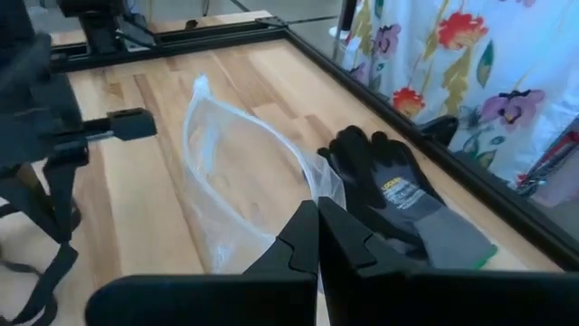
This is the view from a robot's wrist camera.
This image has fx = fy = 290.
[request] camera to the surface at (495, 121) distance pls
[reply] 104.4 centimeters.
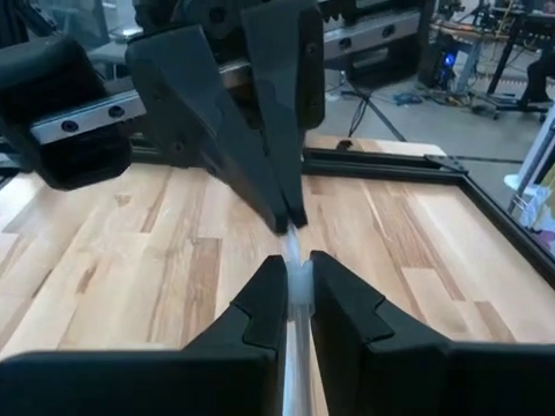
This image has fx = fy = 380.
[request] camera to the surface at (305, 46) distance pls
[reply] 14.5 centimeters.
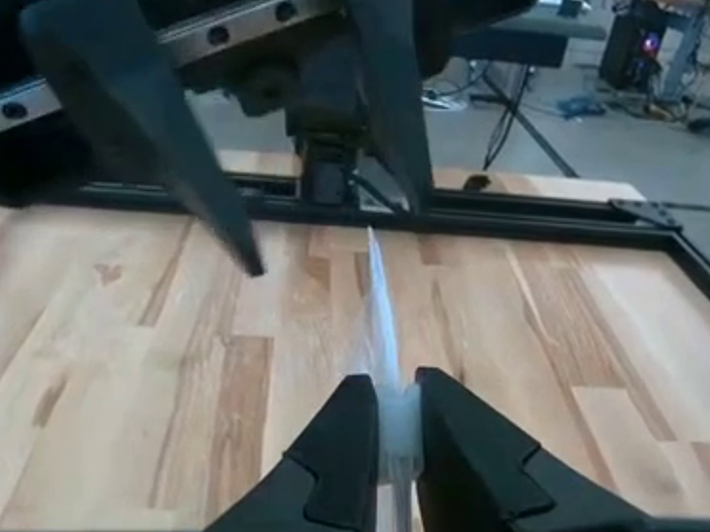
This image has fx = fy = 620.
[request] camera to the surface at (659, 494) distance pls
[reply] 38.1 centimeters.
